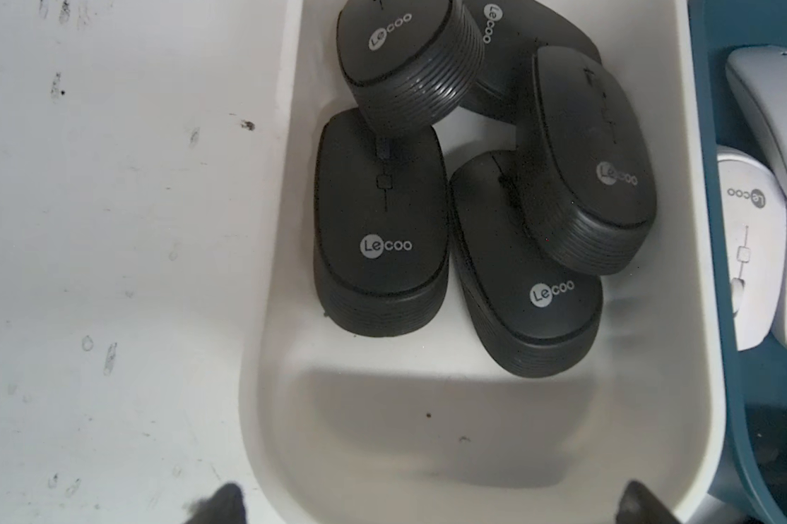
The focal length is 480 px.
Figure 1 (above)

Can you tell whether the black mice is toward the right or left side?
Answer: right
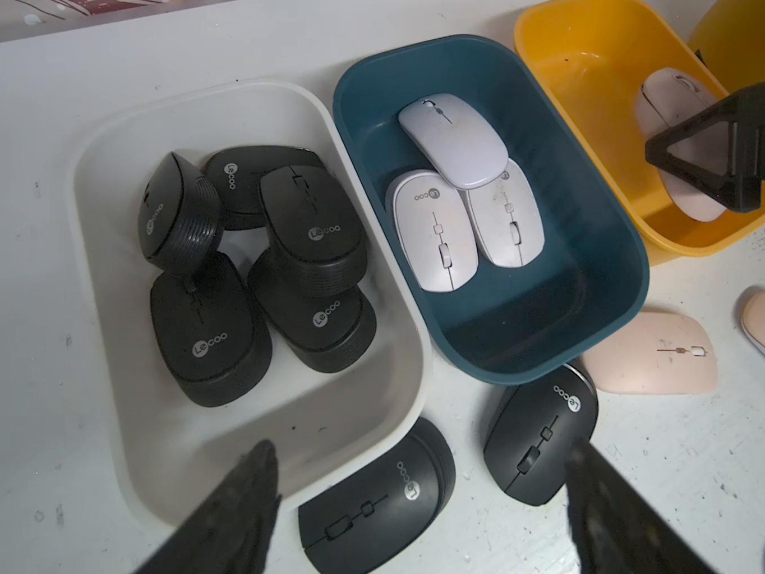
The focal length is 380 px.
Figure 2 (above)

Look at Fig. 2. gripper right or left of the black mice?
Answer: right
